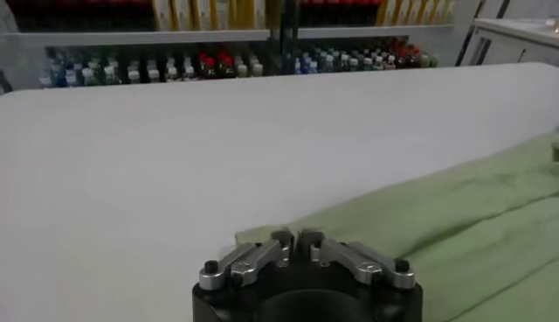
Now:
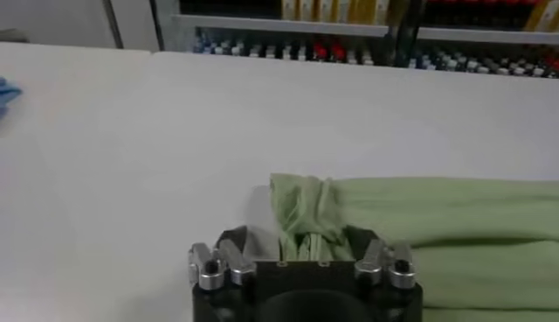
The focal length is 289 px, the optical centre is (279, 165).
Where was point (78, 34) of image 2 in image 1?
out of view
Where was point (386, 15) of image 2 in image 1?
[265, 19]
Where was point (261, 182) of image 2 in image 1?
[228, 242]
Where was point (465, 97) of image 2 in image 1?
[371, 96]
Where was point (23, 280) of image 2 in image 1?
out of view
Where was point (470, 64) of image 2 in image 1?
[343, 57]
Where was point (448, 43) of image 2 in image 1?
[322, 40]
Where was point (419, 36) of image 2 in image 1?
[299, 36]
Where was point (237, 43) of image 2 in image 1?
[109, 61]
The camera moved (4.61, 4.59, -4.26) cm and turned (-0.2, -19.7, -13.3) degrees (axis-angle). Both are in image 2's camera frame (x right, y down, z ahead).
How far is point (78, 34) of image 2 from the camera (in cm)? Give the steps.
Match in image 1: out of view, so can't triangulate
Depth ≈ 192.1 cm
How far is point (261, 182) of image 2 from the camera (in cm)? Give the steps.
Match in image 1: (228, 242)
Lens distortion: small
Without the rotation = (228, 242) rotated by (0.2, 19.7, 13.3) degrees = (311, 238)
Disparity in y = 238 − 182 = 56 px
Pixels from centre = 238 − 165 = 73 px
Depth = (focal length × move down − pixels from centre × move ahead) ÷ disparity = (289 × 4.59 − 73 × (-4.26)) ÷ 56 = (1326.51 − (-310.98)) ÷ 56 = 1637.49 ÷ 56 = 29.2 cm
